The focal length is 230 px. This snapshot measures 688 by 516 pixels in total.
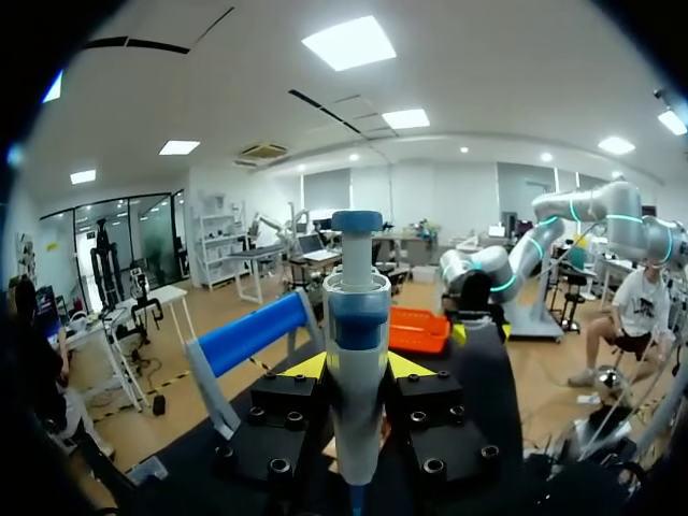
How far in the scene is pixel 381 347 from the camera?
7.5 cm

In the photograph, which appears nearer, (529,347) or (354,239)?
(354,239)

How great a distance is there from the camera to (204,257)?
3.756 meters

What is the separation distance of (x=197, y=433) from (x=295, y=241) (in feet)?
9.152

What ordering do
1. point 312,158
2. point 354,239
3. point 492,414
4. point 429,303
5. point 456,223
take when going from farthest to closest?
point 456,223 > point 312,158 > point 429,303 > point 492,414 > point 354,239

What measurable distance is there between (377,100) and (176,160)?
3.722 meters

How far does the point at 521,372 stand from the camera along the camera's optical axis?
1.351 meters

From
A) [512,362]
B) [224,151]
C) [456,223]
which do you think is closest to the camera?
[512,362]

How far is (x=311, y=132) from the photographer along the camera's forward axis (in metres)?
3.207

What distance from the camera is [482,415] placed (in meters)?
0.385

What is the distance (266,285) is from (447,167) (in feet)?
15.379

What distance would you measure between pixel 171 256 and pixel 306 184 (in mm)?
4309

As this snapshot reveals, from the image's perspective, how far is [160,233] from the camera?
4051mm

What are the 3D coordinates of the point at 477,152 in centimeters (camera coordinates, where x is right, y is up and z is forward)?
(249.5, 236.7, 371.3)

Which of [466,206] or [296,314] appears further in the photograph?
[466,206]

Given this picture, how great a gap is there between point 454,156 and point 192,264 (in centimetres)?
618.6

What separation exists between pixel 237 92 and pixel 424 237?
370.4 cm

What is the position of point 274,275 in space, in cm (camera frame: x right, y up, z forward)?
(-175.2, -15.6, 479.1)

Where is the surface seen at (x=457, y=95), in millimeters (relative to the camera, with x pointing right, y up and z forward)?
(1176, 1993, 1859)

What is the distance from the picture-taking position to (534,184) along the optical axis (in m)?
1.771

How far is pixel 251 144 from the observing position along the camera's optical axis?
330.0 centimetres

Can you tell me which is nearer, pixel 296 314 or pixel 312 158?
pixel 296 314

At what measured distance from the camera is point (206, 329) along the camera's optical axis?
235.6 cm
